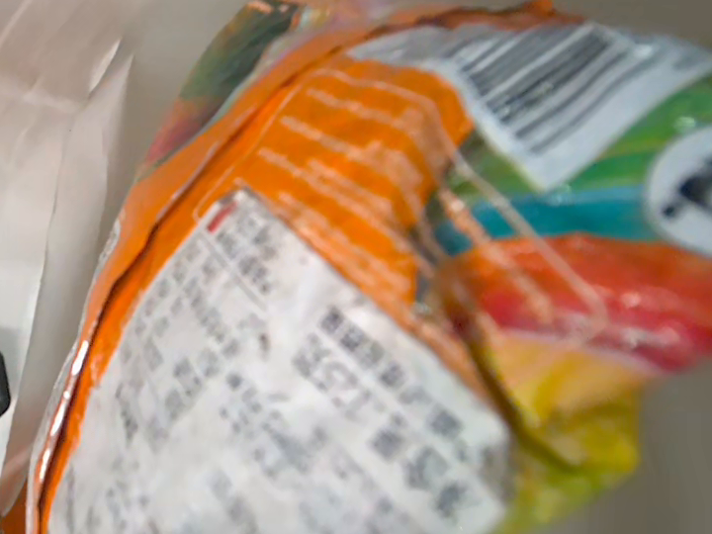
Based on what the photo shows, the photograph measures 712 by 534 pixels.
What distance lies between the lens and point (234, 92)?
0.093 meters

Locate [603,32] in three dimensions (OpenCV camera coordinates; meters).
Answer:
(0.022, -0.021, 0.077)

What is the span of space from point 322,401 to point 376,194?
2.0 cm

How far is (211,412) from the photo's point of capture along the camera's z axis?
7.2 centimetres

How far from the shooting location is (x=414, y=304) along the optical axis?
2.66 inches

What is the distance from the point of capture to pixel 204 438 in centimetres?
7.1

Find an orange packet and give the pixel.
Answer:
[270,403]

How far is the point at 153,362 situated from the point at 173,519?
17 millimetres

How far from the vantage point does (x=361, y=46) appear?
0.281ft

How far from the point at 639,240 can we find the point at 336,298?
0.025 m

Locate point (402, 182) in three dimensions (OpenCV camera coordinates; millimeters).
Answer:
(4, -8, 73)

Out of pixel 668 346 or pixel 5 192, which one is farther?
pixel 5 192

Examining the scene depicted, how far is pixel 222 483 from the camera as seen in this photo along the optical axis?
0.228 feet

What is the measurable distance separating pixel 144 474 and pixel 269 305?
2.4 cm

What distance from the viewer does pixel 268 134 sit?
81mm

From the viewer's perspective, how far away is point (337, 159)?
75mm
